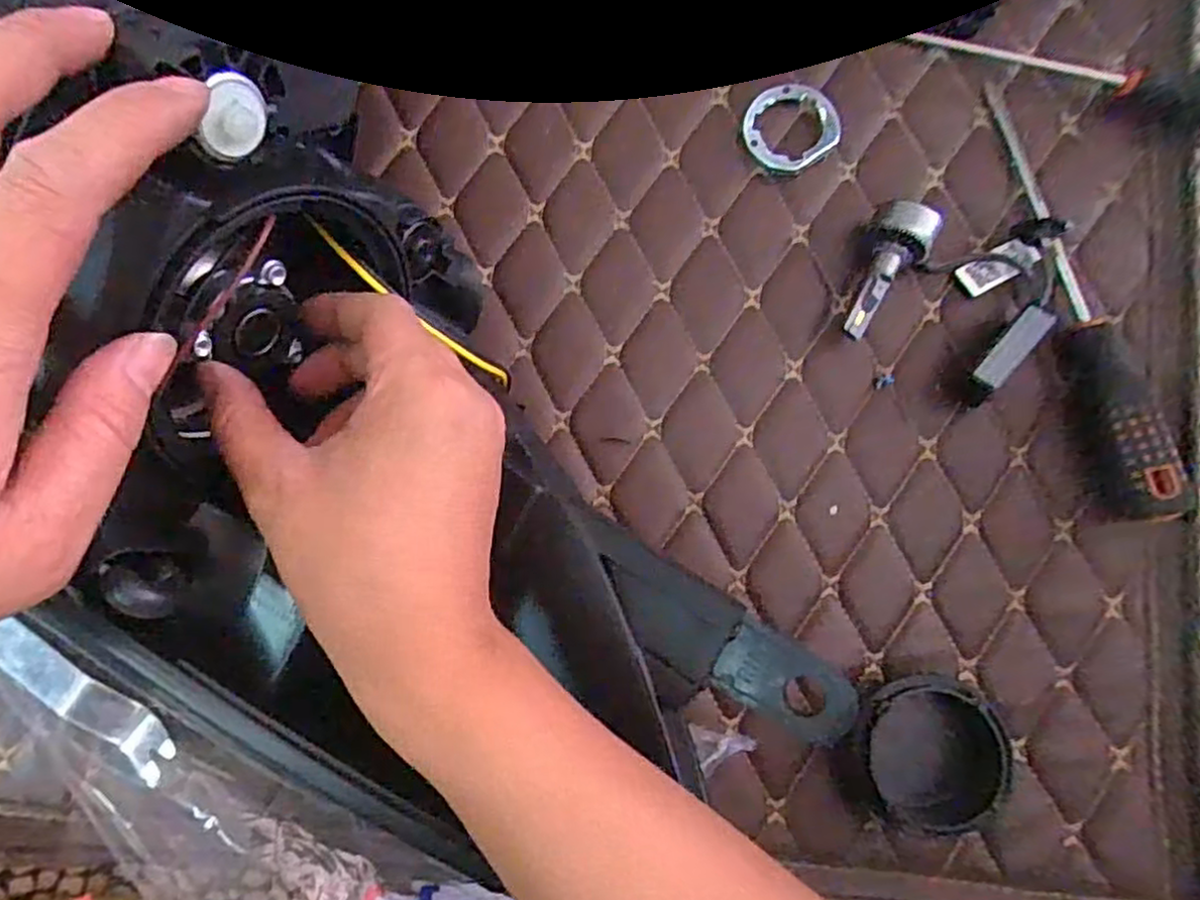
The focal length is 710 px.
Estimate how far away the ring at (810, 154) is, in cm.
39.5
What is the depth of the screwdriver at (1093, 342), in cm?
37.4
